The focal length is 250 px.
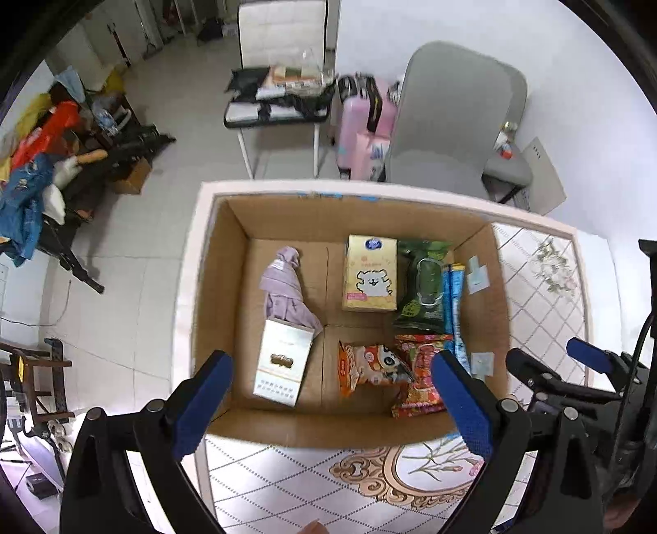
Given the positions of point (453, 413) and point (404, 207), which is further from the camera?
point (404, 207)

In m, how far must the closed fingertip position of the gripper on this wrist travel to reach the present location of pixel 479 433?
0.09

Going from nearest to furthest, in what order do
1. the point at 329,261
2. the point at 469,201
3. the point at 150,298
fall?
1. the point at 329,261
2. the point at 469,201
3. the point at 150,298

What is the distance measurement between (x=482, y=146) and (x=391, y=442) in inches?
36.66

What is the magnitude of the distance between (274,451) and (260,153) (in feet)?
4.60

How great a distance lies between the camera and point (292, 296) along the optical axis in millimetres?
292

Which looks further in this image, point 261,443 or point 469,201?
point 469,201

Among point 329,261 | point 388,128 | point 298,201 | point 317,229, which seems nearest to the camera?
point 298,201

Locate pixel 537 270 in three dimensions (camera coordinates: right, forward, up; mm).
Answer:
(413, 380, 18)

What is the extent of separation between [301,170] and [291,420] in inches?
48.35

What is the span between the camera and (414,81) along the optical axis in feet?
1.74

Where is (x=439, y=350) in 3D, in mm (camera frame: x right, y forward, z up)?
(140, 297, -92)

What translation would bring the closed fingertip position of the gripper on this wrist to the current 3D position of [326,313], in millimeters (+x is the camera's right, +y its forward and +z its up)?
(-6, 204, -10)

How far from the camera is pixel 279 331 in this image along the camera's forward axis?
272mm

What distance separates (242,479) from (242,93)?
49.47 inches

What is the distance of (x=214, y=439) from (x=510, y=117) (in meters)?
1.56

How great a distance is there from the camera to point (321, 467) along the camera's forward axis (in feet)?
0.92

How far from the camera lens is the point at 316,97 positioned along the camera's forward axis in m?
0.79

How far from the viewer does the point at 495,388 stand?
232 mm

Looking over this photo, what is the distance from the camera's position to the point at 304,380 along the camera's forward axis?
1.008 feet

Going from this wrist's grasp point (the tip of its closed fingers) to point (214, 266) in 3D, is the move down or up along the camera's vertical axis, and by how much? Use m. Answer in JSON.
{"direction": "up", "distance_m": 0.048}

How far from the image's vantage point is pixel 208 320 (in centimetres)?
24.1

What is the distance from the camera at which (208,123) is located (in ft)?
4.39

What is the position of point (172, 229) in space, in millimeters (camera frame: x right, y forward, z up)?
(-833, 1117, 261)

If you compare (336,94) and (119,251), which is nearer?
(336,94)

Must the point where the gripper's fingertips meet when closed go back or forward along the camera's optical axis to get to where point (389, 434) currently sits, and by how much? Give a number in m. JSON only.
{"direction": "forward", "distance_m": 0.085}

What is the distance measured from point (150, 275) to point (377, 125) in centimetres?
126.5
